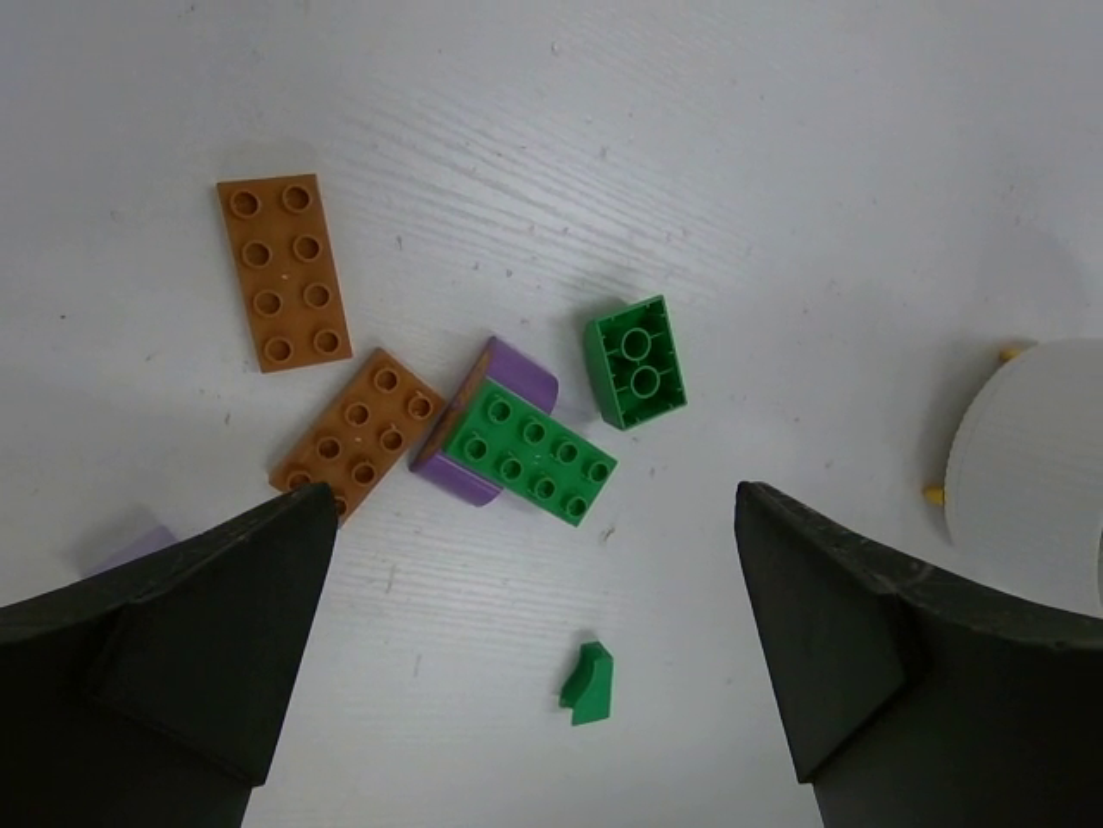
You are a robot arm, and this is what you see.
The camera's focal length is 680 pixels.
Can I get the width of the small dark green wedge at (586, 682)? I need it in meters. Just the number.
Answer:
0.022
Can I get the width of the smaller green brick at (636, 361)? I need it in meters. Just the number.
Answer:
0.036
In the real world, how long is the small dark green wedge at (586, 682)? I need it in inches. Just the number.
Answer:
1.5
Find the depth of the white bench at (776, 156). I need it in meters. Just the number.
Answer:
0.297
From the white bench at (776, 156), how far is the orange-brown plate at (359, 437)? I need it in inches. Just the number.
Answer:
8.5
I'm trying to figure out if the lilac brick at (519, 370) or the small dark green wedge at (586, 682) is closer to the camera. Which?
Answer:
lilac brick
